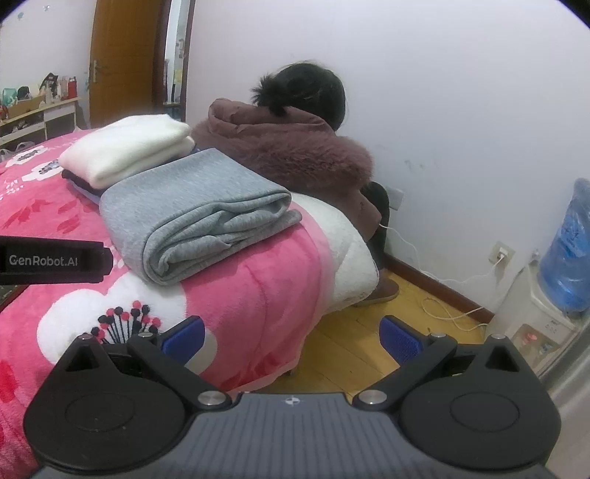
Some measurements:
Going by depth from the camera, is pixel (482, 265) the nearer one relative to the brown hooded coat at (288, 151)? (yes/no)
no
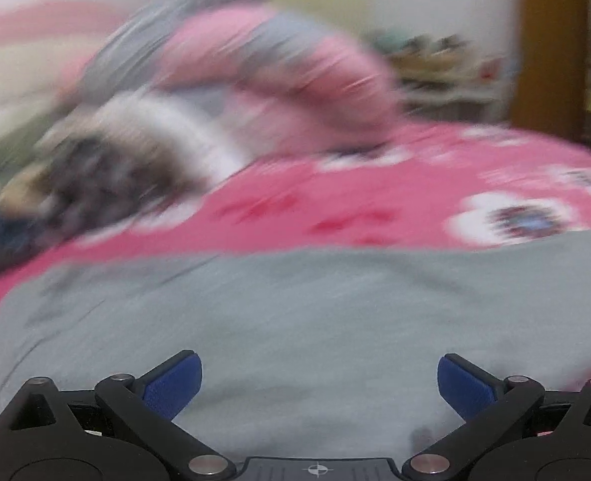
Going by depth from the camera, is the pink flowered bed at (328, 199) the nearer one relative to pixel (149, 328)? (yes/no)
no
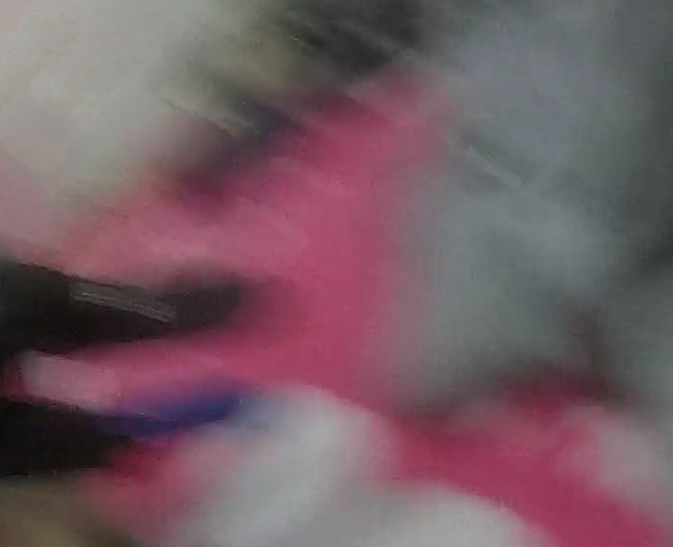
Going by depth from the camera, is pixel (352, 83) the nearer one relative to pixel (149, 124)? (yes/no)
yes
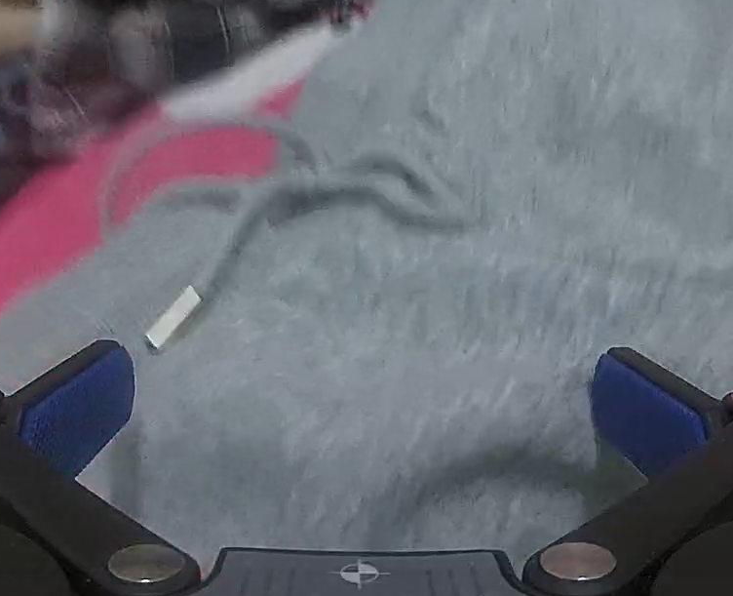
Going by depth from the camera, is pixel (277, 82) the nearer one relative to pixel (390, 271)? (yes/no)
no
